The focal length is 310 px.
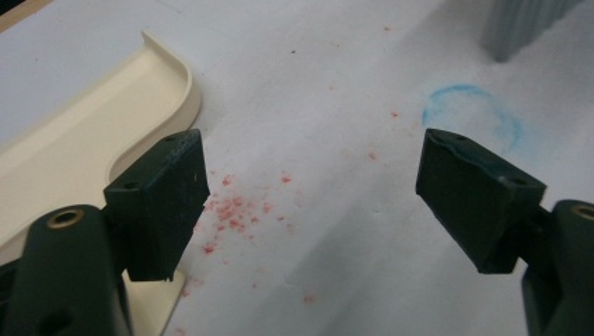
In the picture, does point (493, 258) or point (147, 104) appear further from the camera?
point (147, 104)

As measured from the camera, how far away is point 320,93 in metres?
0.18

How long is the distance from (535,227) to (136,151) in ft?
0.56

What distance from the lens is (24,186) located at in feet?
0.61

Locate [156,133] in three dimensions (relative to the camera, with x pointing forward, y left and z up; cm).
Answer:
(16.6, 7.7, 1.9)

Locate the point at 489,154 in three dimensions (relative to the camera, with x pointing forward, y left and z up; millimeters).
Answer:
(85, -54, 4)

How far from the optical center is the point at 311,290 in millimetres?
129

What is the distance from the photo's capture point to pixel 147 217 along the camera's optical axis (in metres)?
0.07

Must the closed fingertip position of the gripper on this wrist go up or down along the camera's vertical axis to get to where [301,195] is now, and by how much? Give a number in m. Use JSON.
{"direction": "down", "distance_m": 0.018}

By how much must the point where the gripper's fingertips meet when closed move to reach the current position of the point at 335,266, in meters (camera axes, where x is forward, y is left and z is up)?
(0.024, -0.012, -0.047)

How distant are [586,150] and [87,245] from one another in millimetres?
191

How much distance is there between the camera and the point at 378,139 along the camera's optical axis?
6.28 inches

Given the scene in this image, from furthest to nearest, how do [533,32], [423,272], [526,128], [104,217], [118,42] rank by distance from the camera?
[118,42]
[533,32]
[526,128]
[423,272]
[104,217]

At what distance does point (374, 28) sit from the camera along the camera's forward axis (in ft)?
0.66

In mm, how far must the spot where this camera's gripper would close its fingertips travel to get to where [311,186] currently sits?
47

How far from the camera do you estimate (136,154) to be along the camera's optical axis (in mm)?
163

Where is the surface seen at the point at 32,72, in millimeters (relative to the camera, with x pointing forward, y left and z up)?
(250, 219, 80)

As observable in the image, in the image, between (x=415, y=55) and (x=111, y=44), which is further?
(x=111, y=44)

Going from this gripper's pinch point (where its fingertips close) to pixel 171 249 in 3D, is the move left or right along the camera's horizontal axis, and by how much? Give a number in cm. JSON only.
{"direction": "left", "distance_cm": 3.8}

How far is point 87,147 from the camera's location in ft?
0.63

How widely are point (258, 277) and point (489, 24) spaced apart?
199 mm

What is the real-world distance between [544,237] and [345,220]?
80 mm

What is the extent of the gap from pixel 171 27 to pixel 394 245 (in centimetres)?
23.7

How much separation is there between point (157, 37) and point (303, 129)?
160 millimetres

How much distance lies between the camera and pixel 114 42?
0.25 meters

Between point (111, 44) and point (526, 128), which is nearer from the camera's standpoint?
point (526, 128)

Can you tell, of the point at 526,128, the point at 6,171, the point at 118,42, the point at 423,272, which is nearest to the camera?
the point at 423,272
